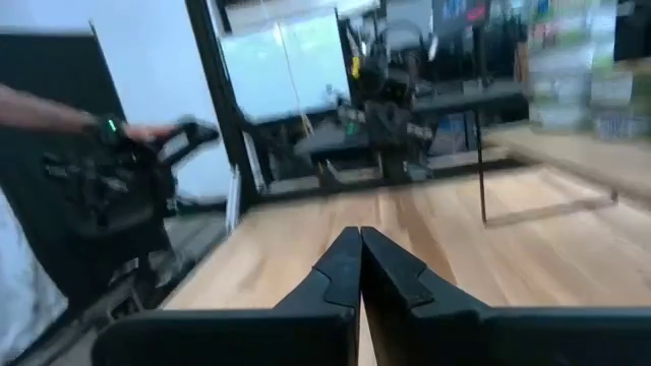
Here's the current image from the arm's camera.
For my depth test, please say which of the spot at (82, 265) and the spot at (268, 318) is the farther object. spot at (82, 265)
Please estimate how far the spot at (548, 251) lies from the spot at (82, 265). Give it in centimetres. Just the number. 246.0
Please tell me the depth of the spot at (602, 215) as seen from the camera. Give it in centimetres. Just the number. 47.5
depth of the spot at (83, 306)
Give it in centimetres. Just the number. 203.7
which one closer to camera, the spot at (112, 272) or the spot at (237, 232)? spot at (237, 232)
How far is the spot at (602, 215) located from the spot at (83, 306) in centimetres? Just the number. 259.9
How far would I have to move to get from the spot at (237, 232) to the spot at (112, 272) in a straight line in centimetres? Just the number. 200.3
